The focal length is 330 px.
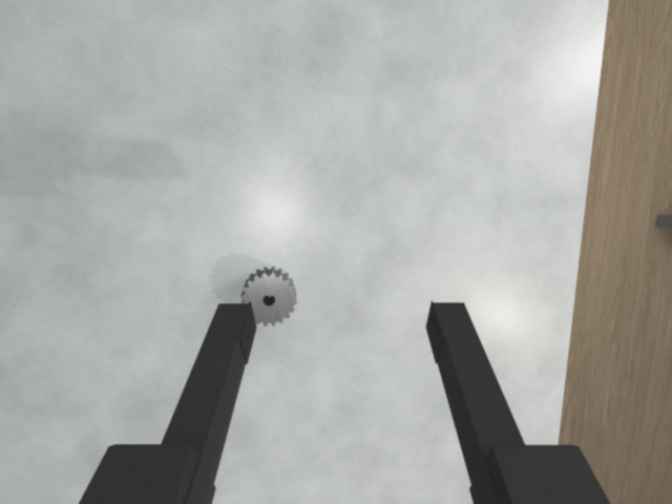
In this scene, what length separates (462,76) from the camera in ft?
0.857

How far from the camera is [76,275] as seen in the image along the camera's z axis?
23.8 cm

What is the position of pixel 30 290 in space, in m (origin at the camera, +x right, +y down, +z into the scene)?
(-0.215, 0.027, 0.235)

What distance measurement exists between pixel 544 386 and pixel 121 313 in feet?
1.262

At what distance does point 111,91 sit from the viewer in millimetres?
222

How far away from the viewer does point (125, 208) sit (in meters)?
0.236

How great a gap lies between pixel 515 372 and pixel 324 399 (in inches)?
7.26

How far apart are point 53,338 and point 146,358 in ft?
0.212

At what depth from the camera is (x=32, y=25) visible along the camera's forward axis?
209 millimetres

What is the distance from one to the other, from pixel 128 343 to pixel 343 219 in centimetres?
19.0

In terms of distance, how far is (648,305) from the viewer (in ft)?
3.989

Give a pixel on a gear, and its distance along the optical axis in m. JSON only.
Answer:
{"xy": [274, 287], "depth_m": 0.241}

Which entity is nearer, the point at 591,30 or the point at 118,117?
the point at 118,117

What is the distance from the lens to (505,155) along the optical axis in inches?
10.99

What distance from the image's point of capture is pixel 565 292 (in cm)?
31.3

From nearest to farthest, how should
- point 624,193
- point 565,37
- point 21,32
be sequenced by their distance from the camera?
point 21,32, point 565,37, point 624,193

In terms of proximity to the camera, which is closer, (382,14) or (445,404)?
(382,14)

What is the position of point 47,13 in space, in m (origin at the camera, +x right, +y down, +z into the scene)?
(-0.181, -0.150, 0.209)
